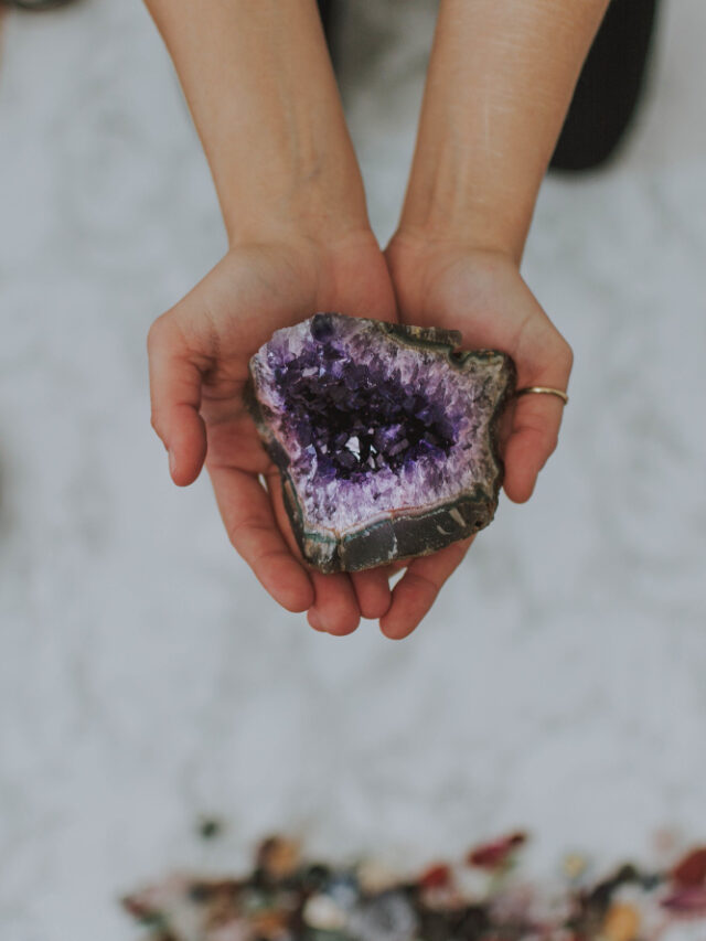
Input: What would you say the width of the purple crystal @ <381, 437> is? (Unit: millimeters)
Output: 116 millimeters
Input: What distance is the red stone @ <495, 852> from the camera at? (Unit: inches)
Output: 29.8 inches
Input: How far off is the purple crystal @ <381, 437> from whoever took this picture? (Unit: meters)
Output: 0.630 meters
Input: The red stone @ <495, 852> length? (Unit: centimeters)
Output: 3.4 centimeters
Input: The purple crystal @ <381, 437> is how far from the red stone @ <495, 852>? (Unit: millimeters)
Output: 260 millimeters
